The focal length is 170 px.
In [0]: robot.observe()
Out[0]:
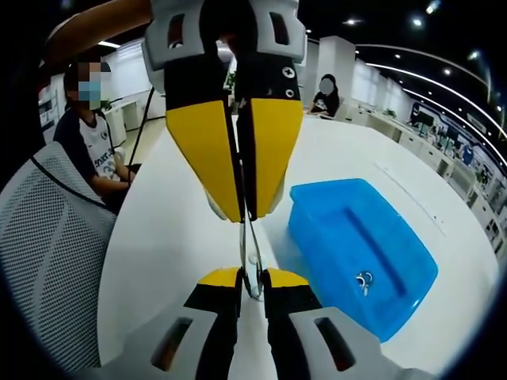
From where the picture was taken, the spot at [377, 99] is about 3.64 meters away.
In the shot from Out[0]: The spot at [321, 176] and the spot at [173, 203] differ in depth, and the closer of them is the spot at [173, 203].
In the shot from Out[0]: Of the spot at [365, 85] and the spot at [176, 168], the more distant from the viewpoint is the spot at [365, 85].
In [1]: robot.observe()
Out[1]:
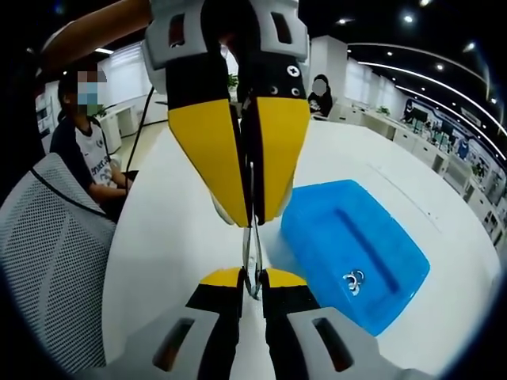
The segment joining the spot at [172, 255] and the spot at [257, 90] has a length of 0.18 meters.
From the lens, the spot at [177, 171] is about 0.30 meters away.
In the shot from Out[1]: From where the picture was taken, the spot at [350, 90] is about 3.57 meters away.
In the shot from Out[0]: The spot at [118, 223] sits 0.17 meters from the camera.
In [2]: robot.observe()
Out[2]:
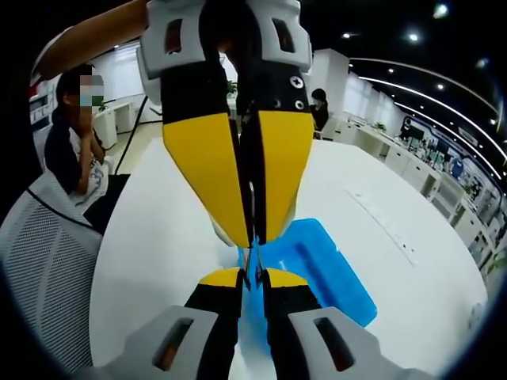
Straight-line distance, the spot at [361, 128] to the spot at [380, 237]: 3.04 meters.
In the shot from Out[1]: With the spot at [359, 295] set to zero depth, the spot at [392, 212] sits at 0.11 meters.
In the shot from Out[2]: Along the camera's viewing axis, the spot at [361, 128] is 2.46 meters out.
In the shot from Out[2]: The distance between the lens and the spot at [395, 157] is 1.76 meters.
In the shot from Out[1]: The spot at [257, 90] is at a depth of 0.05 meters.
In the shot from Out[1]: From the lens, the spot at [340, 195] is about 0.21 meters away.
